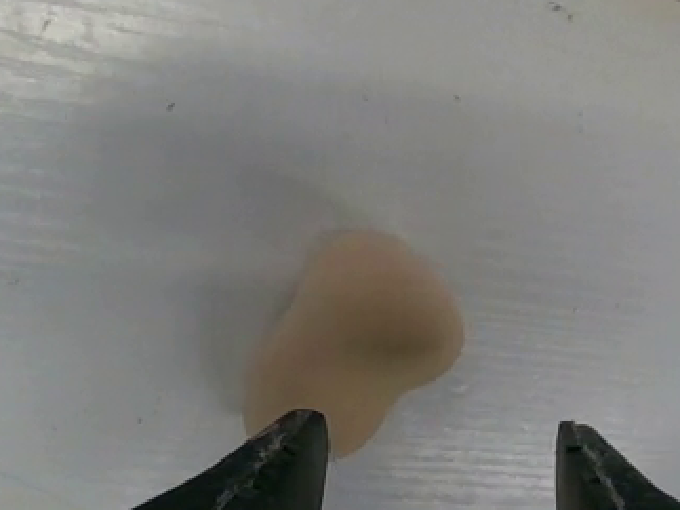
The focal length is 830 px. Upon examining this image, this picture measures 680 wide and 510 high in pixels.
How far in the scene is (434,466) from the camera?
0.215 m

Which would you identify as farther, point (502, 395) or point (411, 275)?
point (502, 395)

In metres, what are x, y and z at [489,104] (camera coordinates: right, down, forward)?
(0.037, -0.036, 0.203)

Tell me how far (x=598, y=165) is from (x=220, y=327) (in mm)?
104

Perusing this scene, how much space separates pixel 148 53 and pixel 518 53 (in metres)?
0.085

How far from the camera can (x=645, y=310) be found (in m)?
0.221

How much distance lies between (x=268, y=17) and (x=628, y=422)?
0.143m

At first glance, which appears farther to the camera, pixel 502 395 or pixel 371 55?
pixel 502 395

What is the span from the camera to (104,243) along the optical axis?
0.190m

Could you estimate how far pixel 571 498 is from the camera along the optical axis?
4.62 inches

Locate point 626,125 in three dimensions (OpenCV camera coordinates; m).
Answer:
(0.074, -0.034, 0.211)

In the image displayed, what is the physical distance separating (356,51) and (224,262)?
0.057 m

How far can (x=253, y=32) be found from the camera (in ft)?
0.622

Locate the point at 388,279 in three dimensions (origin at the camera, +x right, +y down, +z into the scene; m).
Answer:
(0.010, 0.005, 0.172)

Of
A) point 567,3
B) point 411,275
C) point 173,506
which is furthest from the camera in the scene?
point 567,3

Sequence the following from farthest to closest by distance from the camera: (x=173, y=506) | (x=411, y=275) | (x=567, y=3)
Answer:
(x=567, y=3)
(x=411, y=275)
(x=173, y=506)

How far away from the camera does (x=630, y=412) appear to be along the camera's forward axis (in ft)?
0.739

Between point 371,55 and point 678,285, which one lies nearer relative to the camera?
point 371,55

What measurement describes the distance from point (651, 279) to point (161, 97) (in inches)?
5.23

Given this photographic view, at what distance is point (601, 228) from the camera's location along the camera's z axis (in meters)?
0.214

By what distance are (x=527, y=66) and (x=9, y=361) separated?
13.7 cm

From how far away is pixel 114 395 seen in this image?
19.5 cm

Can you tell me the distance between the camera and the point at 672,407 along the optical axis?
8.97 inches
